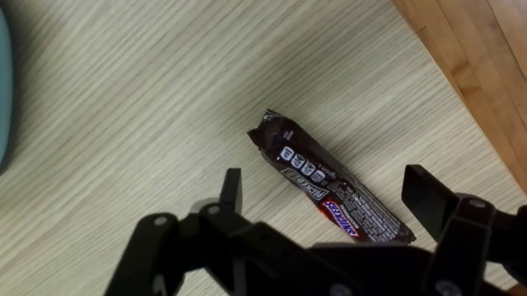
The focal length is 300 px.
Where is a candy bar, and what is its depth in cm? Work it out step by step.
Location: (329, 181)
Edge pixels: (314, 203), (347, 168)
Apparent size = √((347 - 314)² + (203 - 168)²) = 48 px
Real size ≈ 3.4 cm
Distance from the camera = focal length · real size / apparent size = 300 · 3.4 / 48 = 21.2 cm
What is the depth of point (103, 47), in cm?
20.2
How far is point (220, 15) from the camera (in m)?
0.197
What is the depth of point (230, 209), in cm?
11.3
